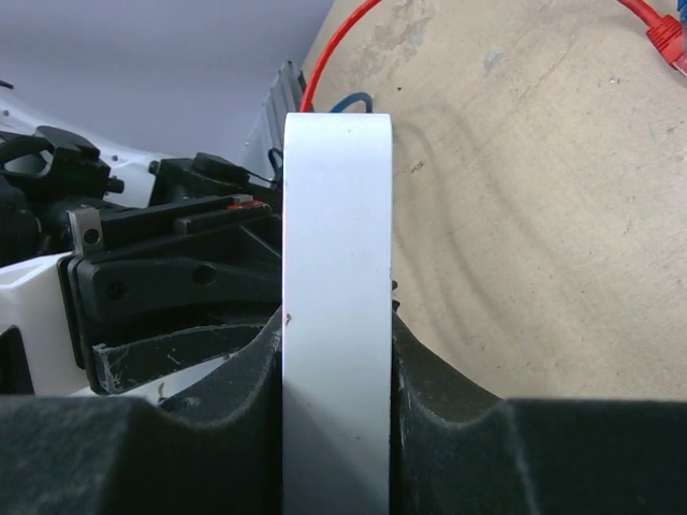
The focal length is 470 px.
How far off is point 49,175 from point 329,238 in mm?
249

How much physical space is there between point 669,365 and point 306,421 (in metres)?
0.163

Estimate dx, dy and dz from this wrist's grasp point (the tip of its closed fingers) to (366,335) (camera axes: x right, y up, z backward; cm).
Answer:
(0.7, 1.2, 5.2)

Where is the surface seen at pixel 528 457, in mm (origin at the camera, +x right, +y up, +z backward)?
(17, -18, -42)

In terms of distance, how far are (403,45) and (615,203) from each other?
0.270 metres

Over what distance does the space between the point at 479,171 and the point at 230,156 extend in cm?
56.4

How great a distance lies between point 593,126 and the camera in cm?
23.7

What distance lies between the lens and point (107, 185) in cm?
30.2

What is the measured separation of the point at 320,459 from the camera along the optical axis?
95 millimetres

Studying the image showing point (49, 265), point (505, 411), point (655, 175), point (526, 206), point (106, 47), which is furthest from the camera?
point (106, 47)

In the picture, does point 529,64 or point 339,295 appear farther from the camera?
point 529,64

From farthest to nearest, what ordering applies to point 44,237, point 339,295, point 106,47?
point 106,47
point 44,237
point 339,295

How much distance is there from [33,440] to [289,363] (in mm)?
64

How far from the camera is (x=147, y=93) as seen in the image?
0.671 meters

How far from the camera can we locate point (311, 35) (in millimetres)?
654

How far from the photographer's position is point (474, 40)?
332 mm

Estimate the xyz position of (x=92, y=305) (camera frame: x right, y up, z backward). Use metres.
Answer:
(-0.093, -0.018, -0.171)

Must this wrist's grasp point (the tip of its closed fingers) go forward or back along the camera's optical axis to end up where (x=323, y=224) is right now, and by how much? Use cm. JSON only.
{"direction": "back", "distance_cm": 5.2}

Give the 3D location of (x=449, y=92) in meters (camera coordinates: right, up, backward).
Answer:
(0.078, 0.121, -0.345)

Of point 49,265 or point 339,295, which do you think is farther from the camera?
point 49,265

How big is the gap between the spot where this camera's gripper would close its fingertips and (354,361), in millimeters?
53

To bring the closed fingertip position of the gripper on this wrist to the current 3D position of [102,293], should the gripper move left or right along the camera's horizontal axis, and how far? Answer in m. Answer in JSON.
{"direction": "left", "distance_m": 0.086}

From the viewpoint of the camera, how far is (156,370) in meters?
0.190

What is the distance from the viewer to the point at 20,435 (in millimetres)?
33

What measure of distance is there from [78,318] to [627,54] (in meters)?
0.277

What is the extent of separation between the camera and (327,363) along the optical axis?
0.096 m
